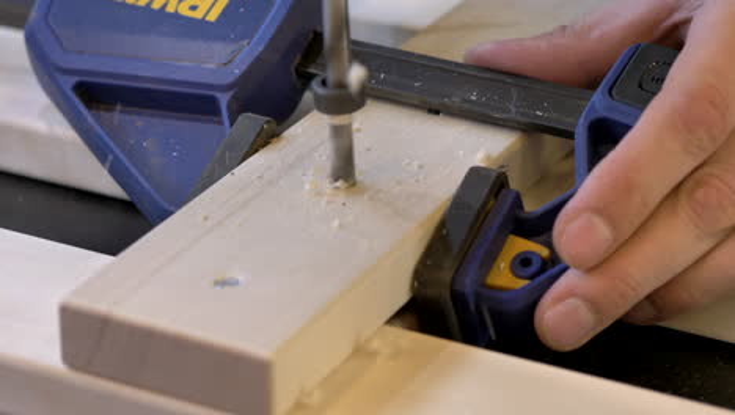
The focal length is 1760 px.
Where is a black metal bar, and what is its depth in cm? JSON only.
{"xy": [462, 88], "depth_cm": 52.3}
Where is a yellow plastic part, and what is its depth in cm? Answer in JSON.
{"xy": [506, 258], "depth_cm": 45.6}
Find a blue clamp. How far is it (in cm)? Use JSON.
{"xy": [512, 239], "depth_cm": 46.2}
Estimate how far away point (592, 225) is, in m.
0.44
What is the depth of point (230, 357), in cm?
39.7
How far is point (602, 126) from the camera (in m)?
0.49
